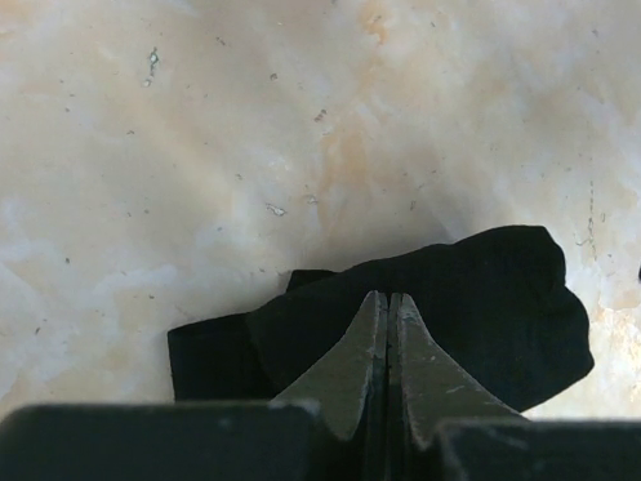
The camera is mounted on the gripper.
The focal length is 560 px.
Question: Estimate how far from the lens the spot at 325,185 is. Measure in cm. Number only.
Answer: 17.5

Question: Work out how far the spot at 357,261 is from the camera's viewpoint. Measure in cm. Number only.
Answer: 17.9

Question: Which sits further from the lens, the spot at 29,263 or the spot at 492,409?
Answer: spot at 29,263

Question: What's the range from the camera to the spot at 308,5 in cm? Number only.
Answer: 17.5

